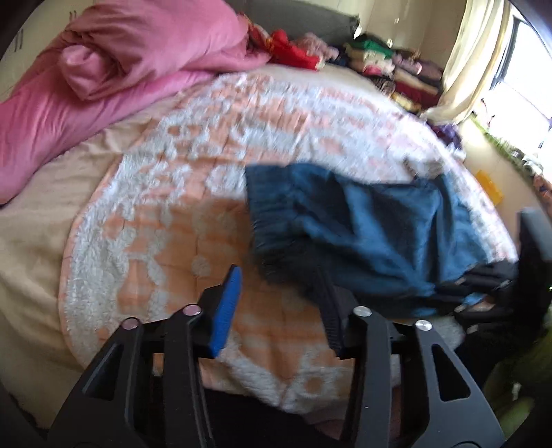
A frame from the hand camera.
the surface at <306, 369> z-depth: 14.9 cm
the surface at <236, 363> z-depth: 13.8 cm
the surface at <295, 236> z-depth: 16.8 cm
the surface at <143, 277> z-depth: 15.4 cm
the surface at <403, 243> z-depth: 20.6 cm
the surface at <303, 242> z-depth: 16.9 cm
camera-to-surface at <225, 255> distance: 18.6 cm
